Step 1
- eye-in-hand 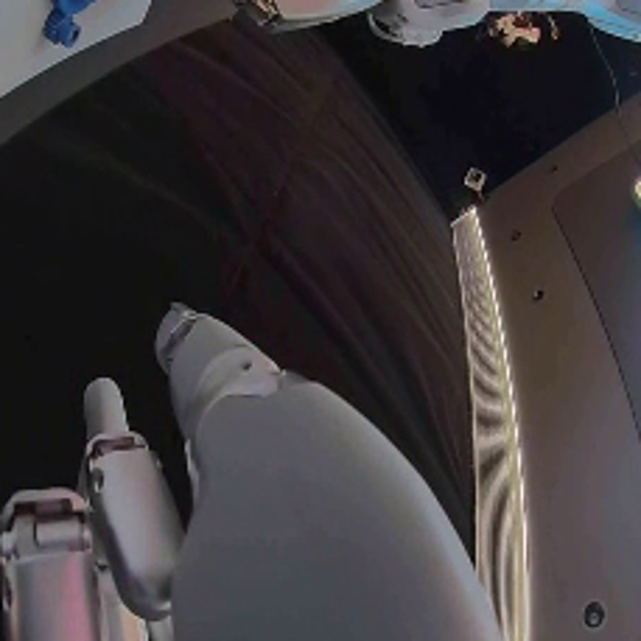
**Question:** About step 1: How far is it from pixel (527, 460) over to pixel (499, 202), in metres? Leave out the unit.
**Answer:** 1.6

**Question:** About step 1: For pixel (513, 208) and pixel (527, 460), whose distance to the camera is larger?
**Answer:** pixel (513, 208)

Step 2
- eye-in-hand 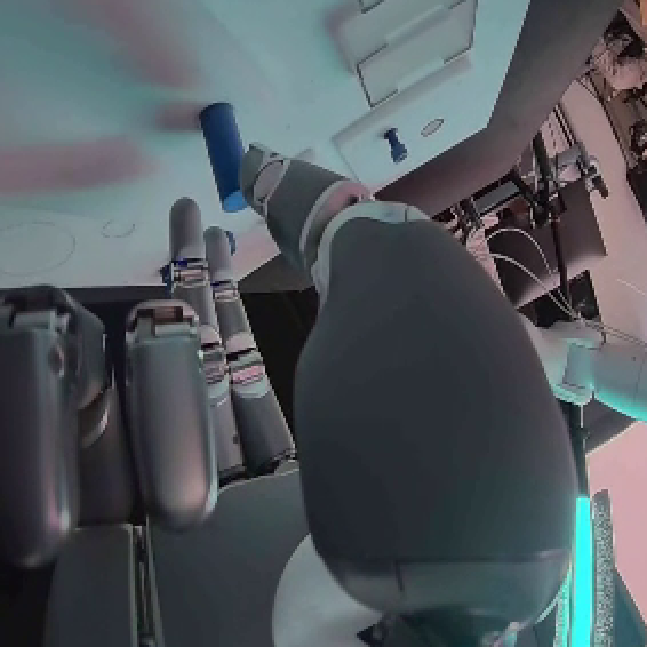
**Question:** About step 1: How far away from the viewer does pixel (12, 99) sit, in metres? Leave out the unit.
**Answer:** 0.2

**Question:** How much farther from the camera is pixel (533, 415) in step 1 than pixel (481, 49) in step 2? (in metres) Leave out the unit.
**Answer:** 1.7

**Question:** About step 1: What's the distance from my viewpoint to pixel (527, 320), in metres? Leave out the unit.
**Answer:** 2.1

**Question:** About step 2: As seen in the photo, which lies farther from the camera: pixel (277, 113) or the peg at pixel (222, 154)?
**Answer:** pixel (277, 113)

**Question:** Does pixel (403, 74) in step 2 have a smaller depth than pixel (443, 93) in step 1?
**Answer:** yes

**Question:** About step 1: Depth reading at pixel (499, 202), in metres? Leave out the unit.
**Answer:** 2.8

